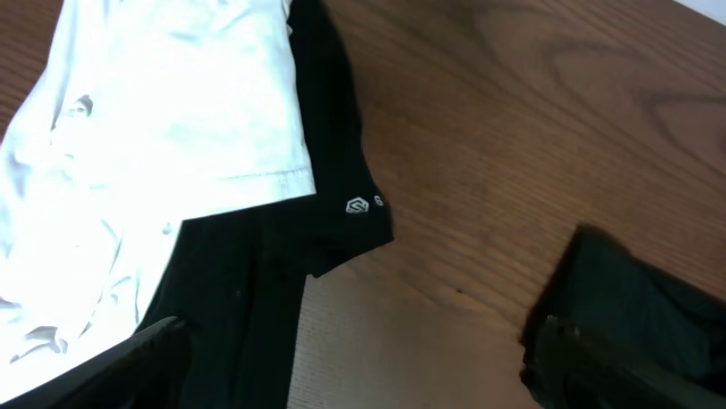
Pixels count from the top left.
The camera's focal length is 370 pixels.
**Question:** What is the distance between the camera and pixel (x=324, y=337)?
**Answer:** 0.310 m

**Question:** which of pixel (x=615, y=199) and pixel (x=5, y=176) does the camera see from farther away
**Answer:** pixel (x=615, y=199)

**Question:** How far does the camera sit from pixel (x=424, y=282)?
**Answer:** 0.321 m

